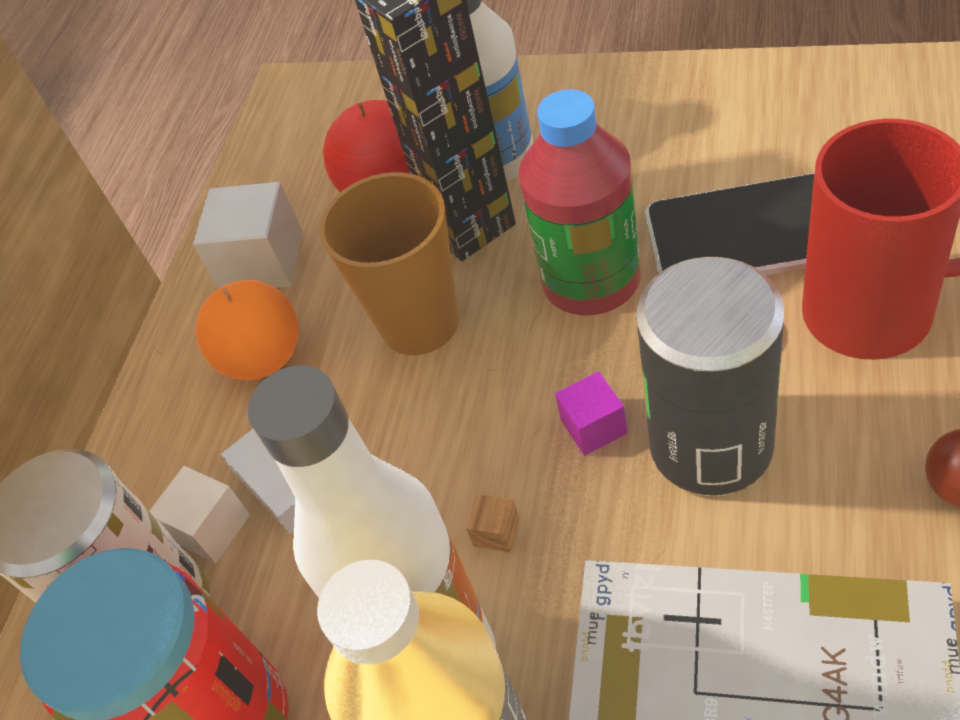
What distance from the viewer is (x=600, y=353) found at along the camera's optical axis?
626 mm

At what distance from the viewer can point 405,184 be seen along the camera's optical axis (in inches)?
24.07

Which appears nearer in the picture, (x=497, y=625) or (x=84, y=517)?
(x=84, y=517)

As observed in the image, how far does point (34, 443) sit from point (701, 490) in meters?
0.670

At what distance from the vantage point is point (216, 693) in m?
0.450

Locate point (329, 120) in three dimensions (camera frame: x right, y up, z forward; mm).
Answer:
(-114, 182, 801)

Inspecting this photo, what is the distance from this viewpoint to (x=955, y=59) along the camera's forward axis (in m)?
0.718

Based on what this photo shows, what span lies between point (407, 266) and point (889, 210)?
0.270 meters

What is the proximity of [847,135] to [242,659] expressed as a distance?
0.394 m

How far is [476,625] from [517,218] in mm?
376

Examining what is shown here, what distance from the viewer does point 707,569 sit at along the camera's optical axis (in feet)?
1.690

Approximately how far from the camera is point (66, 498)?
1.577 ft

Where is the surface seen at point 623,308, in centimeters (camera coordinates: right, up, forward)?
(8.7, 3.1, 64.3)

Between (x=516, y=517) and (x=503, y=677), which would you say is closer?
(x=503, y=677)

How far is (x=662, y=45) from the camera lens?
1.818m

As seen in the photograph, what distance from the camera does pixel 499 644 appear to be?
531 millimetres

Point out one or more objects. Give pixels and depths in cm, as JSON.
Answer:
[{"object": "block", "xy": [249, 235], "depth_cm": 66.8}, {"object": "cube", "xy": [200, 513], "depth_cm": 57.0}]

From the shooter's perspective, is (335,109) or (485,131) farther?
(335,109)
